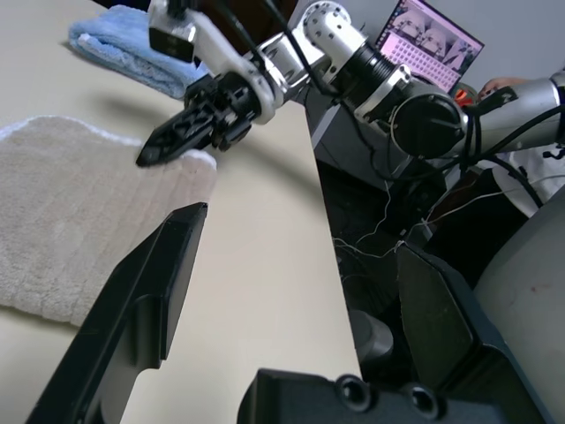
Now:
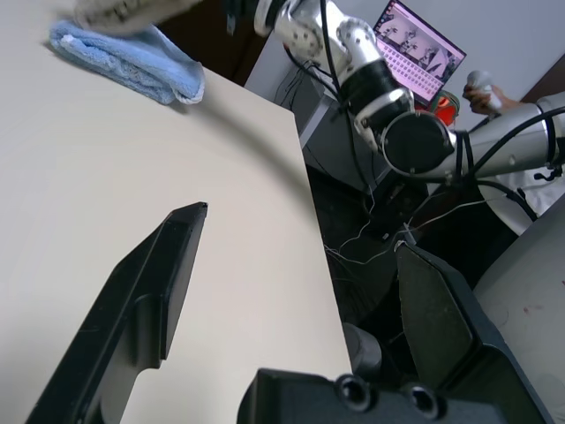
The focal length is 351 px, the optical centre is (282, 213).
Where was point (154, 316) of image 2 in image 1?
on the gripper
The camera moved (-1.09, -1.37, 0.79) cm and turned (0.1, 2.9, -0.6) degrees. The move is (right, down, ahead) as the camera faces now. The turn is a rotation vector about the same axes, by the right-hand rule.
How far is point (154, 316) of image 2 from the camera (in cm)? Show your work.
In image 1: it moves with the camera, so can't triangulate
Depth by eye ≈ 7.9 cm
